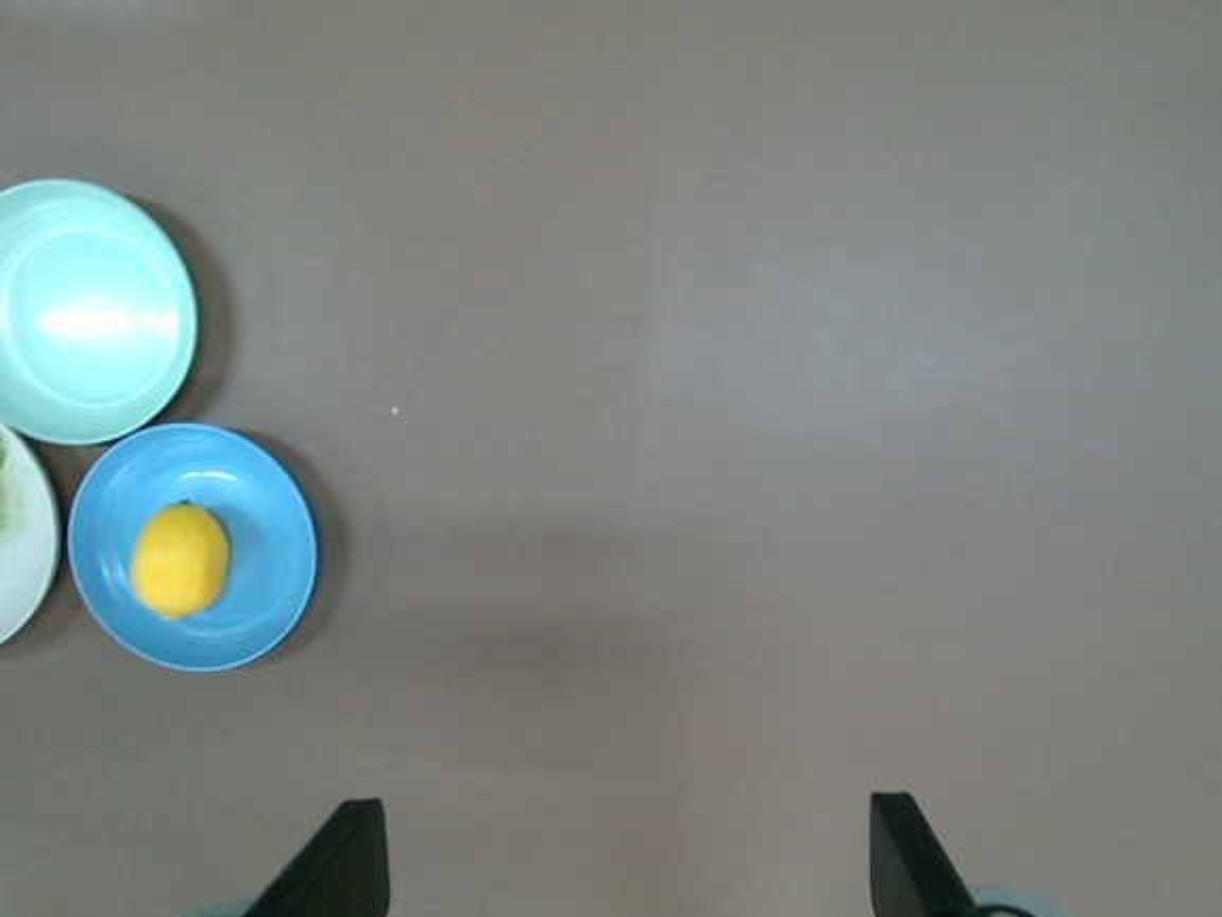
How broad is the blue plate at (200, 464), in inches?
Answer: 7.7 in.
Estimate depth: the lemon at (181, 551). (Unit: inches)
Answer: 23.7 in.
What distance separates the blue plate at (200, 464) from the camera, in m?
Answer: 0.646 m.
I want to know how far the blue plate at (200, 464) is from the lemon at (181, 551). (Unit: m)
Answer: 0.081 m.
